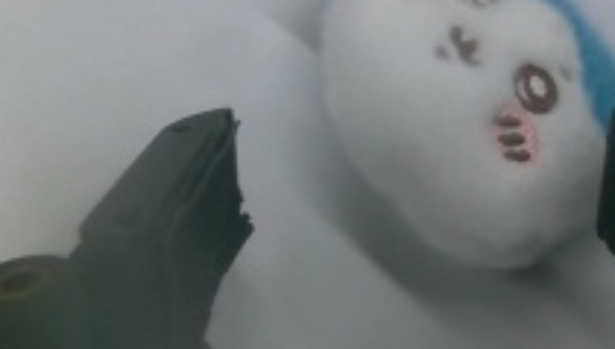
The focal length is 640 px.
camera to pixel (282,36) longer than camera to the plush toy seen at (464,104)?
yes
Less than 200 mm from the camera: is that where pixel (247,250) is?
yes
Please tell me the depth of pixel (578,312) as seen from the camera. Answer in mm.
approximately 115 mm
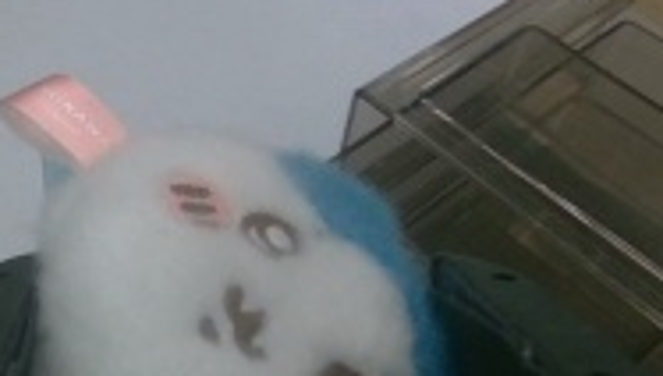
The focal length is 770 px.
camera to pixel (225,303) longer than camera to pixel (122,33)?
no
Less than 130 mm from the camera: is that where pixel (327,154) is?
no
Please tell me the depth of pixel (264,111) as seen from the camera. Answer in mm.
approximately 324 mm
